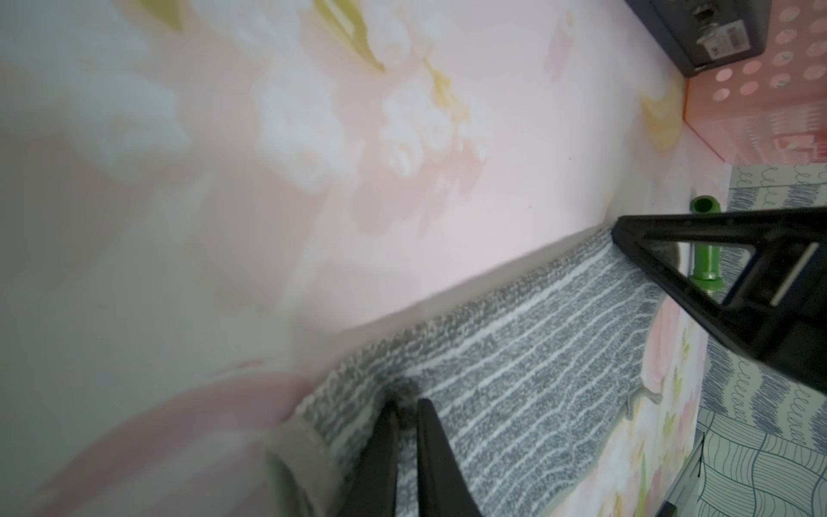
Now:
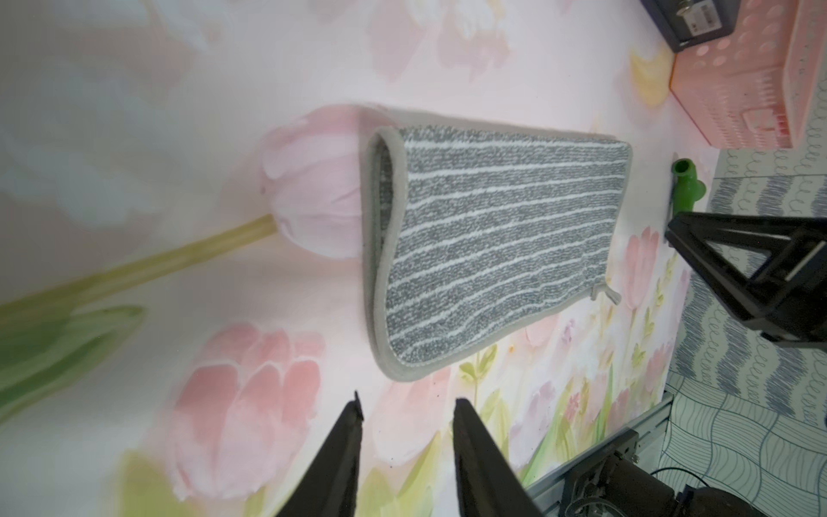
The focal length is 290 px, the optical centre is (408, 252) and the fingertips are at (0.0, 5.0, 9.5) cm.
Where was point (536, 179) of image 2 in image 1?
[550, 329]
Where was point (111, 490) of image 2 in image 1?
out of view
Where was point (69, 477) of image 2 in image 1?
out of view
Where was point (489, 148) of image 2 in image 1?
[473, 346]
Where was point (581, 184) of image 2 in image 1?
[608, 297]
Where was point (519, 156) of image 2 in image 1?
[523, 325]
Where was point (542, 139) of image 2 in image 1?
[554, 280]
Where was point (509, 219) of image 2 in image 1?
[524, 400]
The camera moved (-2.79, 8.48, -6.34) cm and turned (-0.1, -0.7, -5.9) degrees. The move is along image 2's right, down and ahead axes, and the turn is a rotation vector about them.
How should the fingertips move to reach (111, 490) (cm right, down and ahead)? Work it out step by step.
Same point in image 1: out of view, so can't triangulate
Depth by eye ≈ 10.1 cm
Right of the camera ≈ -10.4 cm
Down from the camera ≈ 7.8 cm
From the fingertips = (right, down, depth) - fingertips = (-10.4, 7.8, 10.1) - (0.0, 5.0, 9.5) = (-10.4, 2.8, 0.6) cm
Would the fingertips close on that exact spot? no
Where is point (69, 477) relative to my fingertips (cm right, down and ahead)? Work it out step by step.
Same point in image 1: out of view, so can't triangulate
Depth by eye ≈ 9.5 cm
Right of the camera ≈ -11.1 cm
Down from the camera ≈ 6.9 cm
From the fingertips = (right, down, depth) - fingertips = (-11.1, 6.9, 9.5) - (0.0, 5.0, 9.5) = (-11.1, 1.9, 0.0) cm
Would the fingertips close on that exact spot? no
